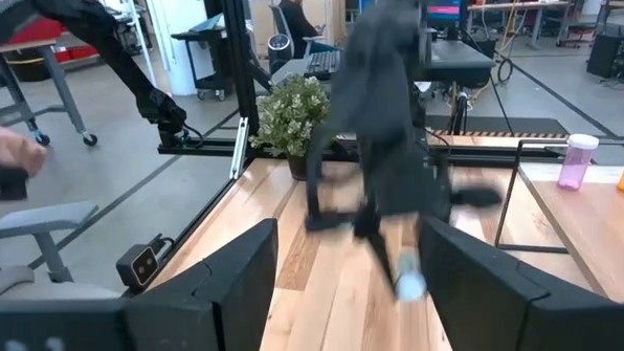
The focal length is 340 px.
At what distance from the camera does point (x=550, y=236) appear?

0.537 m.

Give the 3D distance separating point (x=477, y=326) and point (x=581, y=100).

4.509 m.

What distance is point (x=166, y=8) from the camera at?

4.117 m.

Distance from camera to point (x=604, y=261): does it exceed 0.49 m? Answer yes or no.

No.

